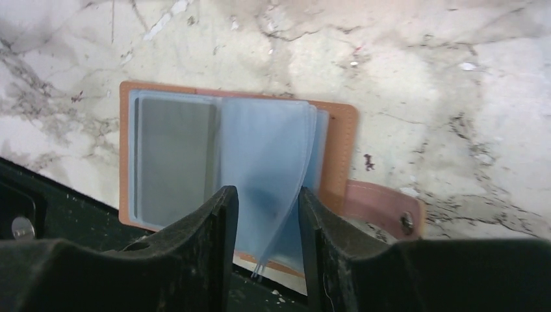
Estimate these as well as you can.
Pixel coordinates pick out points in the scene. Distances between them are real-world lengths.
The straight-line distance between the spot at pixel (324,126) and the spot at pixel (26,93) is twenty-five centimetres.
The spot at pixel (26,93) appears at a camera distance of twenty-three centimetres.
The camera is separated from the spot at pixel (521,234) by thirteen centimetres.
